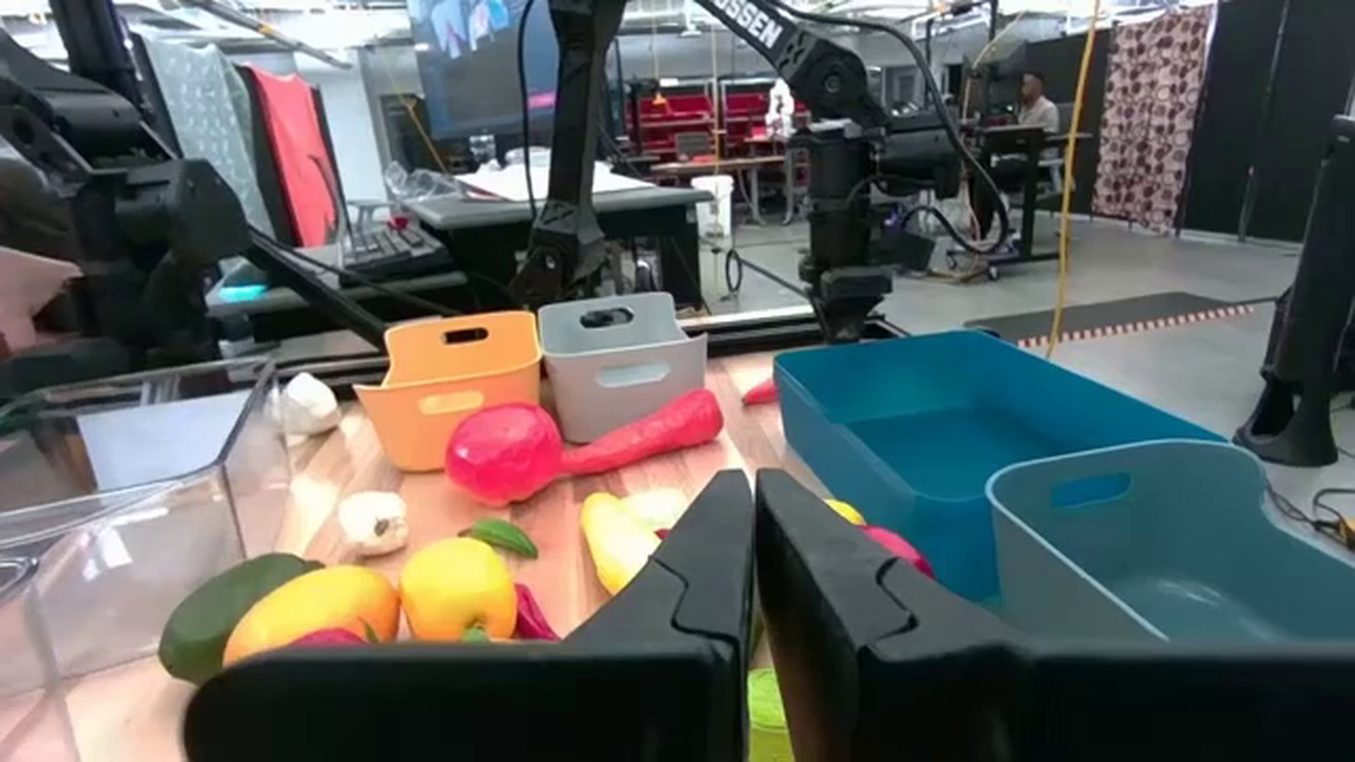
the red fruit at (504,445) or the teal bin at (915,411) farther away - The teal bin.
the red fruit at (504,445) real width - 7.9 centimetres.
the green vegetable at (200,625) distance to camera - 31.2 centimetres.
